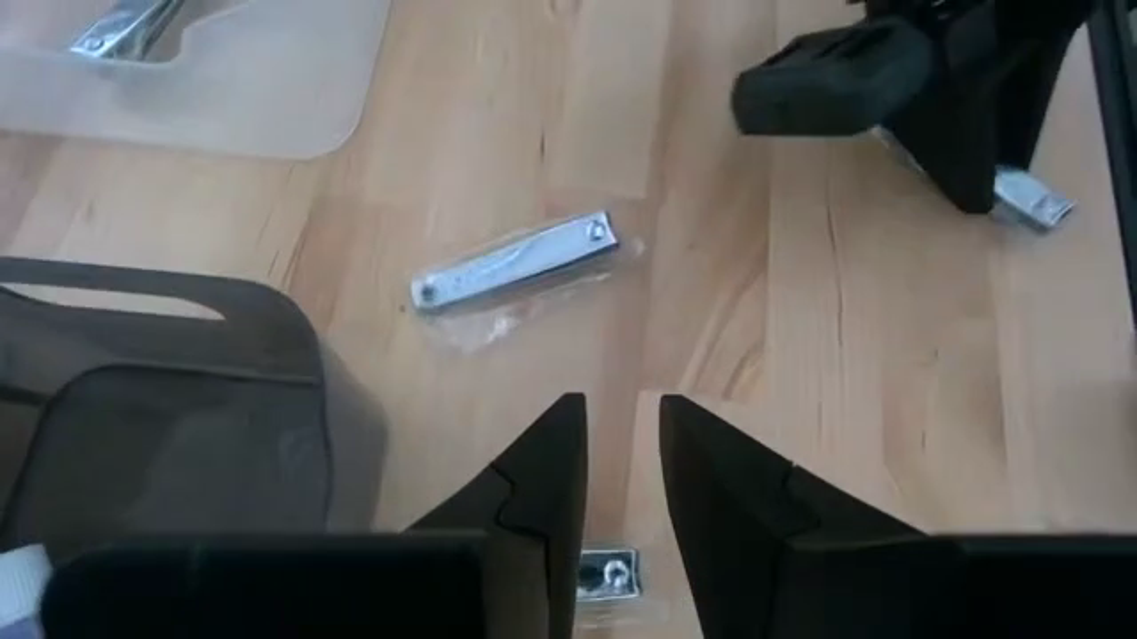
I'm about to grab the wrapped silvery nail clipper. How wide is it in inches? 1.3 inches
How long is the wrapped silvery nail clipper, measured along its longest visible side in inches? 3.2 inches
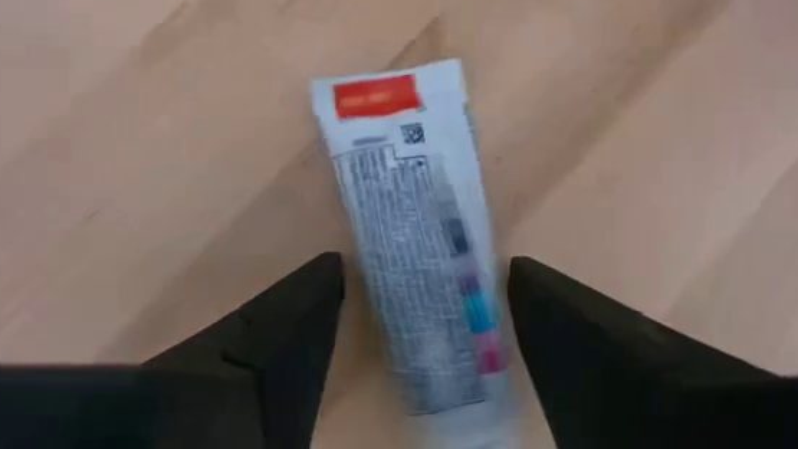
How long is the red label, measured along its longest visible side in inches? 0.7 inches
